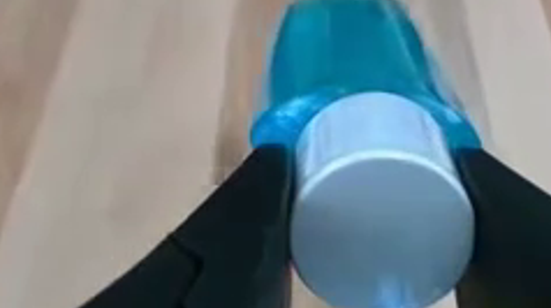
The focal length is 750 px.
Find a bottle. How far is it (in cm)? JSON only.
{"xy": [362, 112], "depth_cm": 10.0}
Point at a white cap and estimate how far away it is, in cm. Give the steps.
Pixel: (383, 209)
Edges: (298, 197), (471, 211)
Span in pixels = √((471 − 298)² + (211 − 197)²) = 174 px
Actual span ≈ 2.0 cm
Depth = focal length × actual span / span in pixels = 750 × 2.0 / 174 = 8.6 cm
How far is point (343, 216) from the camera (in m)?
0.088
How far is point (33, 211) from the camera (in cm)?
32.8
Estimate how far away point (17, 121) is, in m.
0.366
